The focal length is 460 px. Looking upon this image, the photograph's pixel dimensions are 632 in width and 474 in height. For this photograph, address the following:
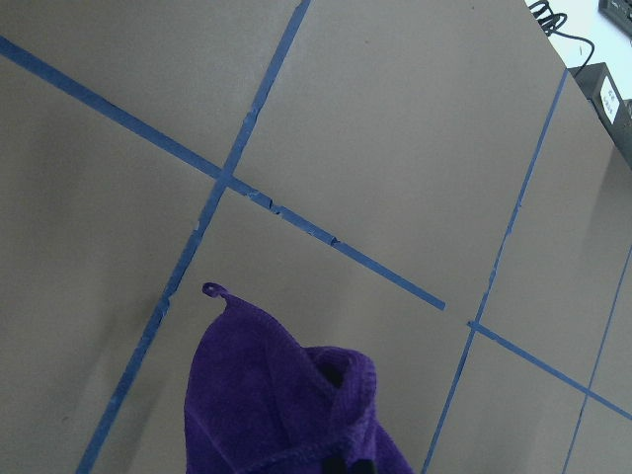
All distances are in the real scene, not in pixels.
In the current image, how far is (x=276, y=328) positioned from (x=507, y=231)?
1.564ft

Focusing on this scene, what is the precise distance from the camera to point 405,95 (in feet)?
1.574

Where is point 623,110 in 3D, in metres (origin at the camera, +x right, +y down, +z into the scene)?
(0.580, -0.245, 0.864)

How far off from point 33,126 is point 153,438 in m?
0.242

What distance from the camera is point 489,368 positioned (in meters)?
0.628

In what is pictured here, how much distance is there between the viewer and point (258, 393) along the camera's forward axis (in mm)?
222

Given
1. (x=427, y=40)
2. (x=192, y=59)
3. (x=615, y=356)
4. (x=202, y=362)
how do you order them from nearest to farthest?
(x=202, y=362)
(x=192, y=59)
(x=427, y=40)
(x=615, y=356)

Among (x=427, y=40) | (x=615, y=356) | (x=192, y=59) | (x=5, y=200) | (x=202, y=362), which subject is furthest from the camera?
(x=615, y=356)

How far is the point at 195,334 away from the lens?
1.207ft

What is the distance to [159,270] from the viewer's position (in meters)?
0.346

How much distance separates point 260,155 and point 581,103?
570 mm

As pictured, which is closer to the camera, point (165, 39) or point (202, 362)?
point (202, 362)

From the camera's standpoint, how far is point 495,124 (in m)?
0.577

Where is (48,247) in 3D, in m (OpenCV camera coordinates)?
(-0.176, 0.005, 0.301)

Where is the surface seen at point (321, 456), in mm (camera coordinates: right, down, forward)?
(2, 78, 166)

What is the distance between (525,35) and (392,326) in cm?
41.9

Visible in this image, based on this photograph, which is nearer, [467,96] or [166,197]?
[166,197]

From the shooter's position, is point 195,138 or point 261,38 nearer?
point 195,138

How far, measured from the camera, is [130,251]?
332 millimetres

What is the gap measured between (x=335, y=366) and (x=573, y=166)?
660mm

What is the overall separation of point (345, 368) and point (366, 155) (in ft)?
0.982

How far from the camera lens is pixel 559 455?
0.789 metres

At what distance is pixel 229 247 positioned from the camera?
37.9cm
